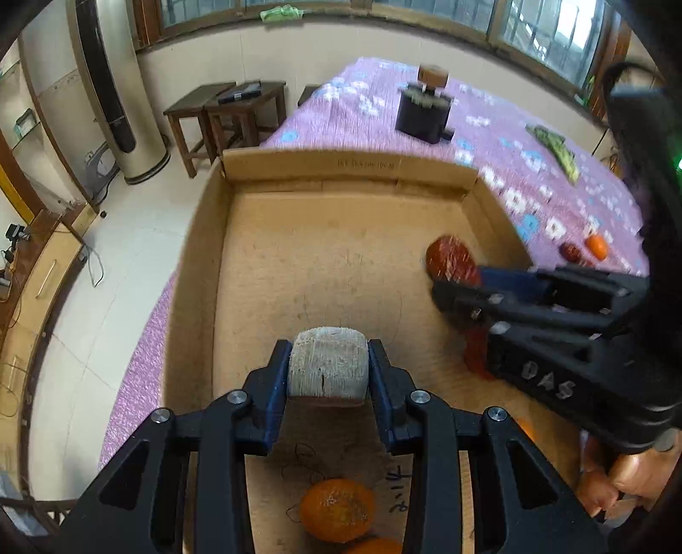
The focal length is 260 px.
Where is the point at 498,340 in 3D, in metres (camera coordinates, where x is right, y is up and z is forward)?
(0.058, -0.021, 0.074)

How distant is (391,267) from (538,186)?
0.24 metres

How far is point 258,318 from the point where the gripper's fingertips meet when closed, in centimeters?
4.0

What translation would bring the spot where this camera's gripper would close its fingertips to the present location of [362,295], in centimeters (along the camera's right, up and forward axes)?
(2.0, 2.6, 2.0)

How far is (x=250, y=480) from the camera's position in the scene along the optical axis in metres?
0.10

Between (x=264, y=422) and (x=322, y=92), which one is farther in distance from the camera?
(x=322, y=92)

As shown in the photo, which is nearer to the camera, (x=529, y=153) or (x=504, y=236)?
(x=504, y=236)

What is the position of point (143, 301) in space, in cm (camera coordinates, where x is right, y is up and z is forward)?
(-81.0, -9.5, 94.7)

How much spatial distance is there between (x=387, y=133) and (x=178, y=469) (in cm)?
32.0

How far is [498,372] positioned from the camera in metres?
0.07

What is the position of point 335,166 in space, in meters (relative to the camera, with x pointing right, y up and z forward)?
(0.005, 0.079, 0.172)

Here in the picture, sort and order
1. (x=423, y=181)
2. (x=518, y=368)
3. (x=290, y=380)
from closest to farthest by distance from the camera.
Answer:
(x=518, y=368) < (x=290, y=380) < (x=423, y=181)

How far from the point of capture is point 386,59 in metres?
0.86

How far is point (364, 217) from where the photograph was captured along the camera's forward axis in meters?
0.18

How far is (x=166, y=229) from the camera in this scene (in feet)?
3.75

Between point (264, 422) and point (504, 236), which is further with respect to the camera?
point (504, 236)

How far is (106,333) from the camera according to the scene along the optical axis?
0.85 m

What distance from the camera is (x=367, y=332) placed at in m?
0.14

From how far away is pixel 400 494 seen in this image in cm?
9.5

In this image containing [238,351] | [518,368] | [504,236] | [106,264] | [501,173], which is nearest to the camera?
[518,368]

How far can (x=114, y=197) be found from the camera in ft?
4.21

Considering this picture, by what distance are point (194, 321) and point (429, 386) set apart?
125 mm

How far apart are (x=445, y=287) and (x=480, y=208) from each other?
9.7 cm

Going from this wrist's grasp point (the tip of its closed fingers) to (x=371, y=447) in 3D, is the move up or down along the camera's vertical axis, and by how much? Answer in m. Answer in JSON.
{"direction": "down", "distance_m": 0.047}

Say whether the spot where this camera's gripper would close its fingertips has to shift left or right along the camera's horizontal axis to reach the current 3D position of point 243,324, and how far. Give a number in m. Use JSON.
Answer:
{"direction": "left", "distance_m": 0.045}

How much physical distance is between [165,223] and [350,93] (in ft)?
4.04

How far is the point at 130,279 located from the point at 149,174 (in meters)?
0.81
